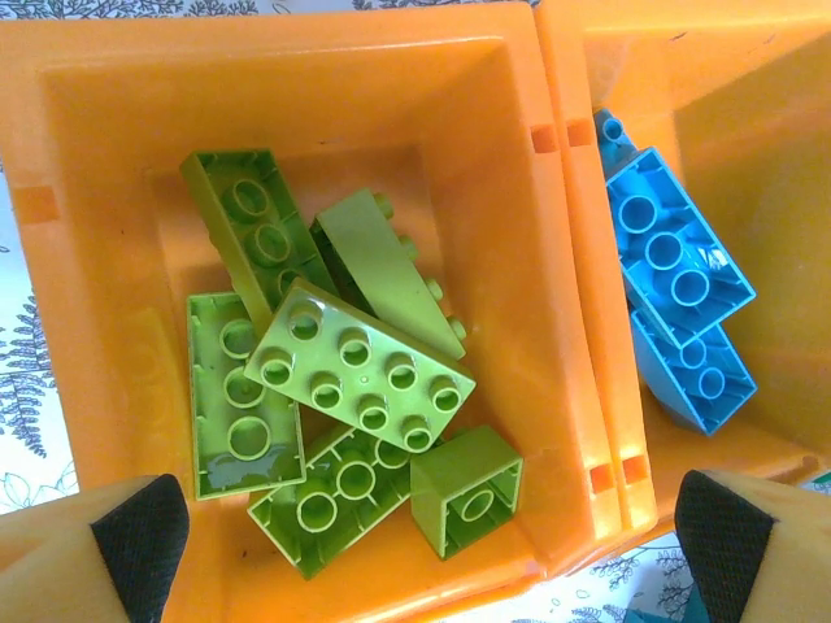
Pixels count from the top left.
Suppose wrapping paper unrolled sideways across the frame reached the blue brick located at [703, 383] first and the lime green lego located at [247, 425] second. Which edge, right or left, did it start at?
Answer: Right
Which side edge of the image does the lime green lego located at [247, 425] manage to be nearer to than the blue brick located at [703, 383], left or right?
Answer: Left
